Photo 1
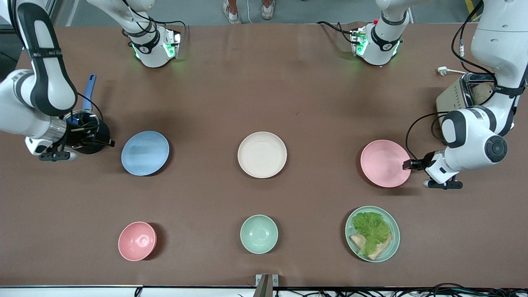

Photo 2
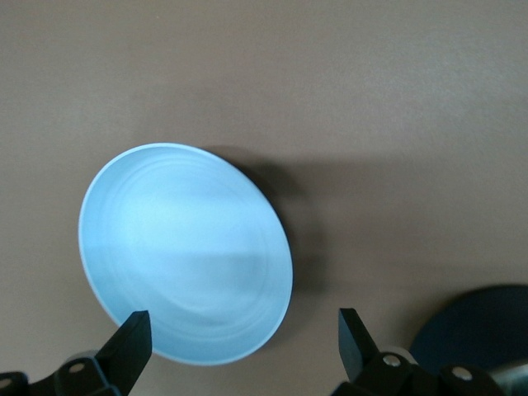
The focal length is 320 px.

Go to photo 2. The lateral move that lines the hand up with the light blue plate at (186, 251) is 0.061 m left.
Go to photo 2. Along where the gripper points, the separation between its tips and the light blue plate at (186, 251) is 0.128 m.
